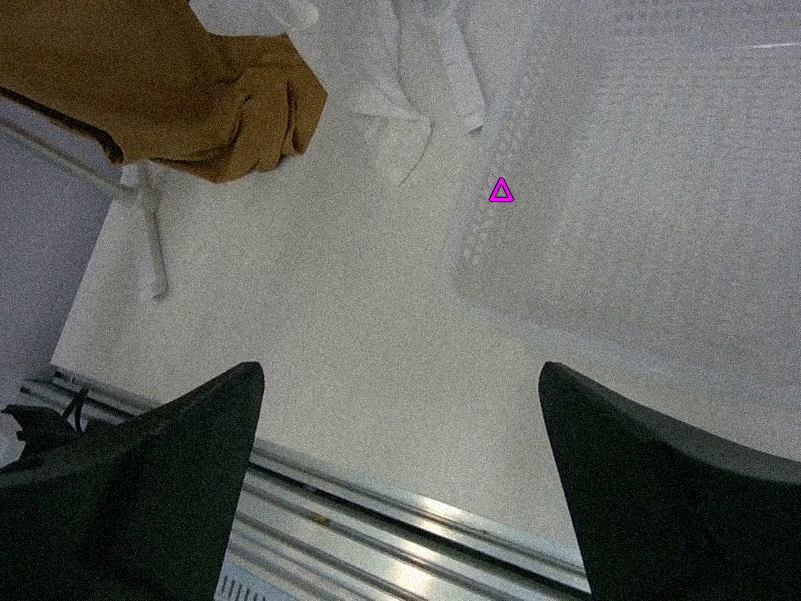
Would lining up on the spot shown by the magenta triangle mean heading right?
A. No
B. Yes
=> B
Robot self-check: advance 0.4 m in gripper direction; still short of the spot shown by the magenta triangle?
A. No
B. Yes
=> A
